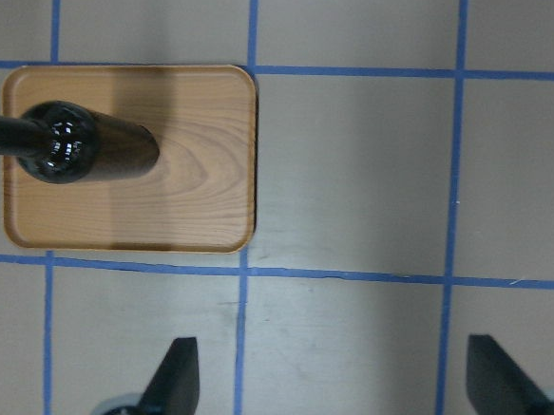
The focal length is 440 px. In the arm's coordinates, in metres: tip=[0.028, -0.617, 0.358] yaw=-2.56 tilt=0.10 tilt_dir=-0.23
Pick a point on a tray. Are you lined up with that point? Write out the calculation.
Tray: at (192, 205)
Spot straight below the gripper: (326, 225)
Gap right in the picture ~ -0.160 m
Gap up in the picture ~ 0.024 m
Picture right, in the arm's axes = (cos(yaw), sin(yaw)) = (cos(-2.56), sin(-2.56)) = (-0.836, -0.549)
Picture up, in the arm's axes = (-sin(yaw), cos(yaw)) = (0.549, -0.836)
Move = gap right * picture right + gap up * picture up = -0.160 * (-0.836, -0.549) + 0.024 * (0.549, -0.836) = (0.147, 0.068) m
Target = tip + move = (0.028, -0.617) + (0.147, 0.068) = (0.175, -0.549) m
Distance to move = sqrt(0.147**2 + 0.068**2) = 0.162 m
Lined up (within 0.02 m)? 0.162 >= 0.02, so no
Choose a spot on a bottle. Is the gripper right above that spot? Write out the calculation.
Bottle: at (63, 143)
Spot straight below the gripper: (326, 225)
Gap right in the picture ~ -0.210 m
Gap up in the picture ~ 0.088 m
Picture right, in the arm's axes = (cos(yaw), sin(yaw)) = (cos(-2.56), sin(-2.56)) = (-0.836, -0.549)
Picture up, in the arm's axes = (-sin(yaw), cos(yaw)) = (0.549, -0.836)
Move = gap right * picture right + gap up * picture up = -0.210 * (-0.836, -0.549) + 0.088 * (0.549, -0.836) = (0.224, 0.042) m
Target = tip + move = (0.028, -0.617) + (0.224, 0.042) = (0.252, -0.575) m
Distance to move = sqrt(0.224**2 + 0.042**2) = 0.228 m
Lined up (within 0.02 m)? 0.228 >= 0.02, so no
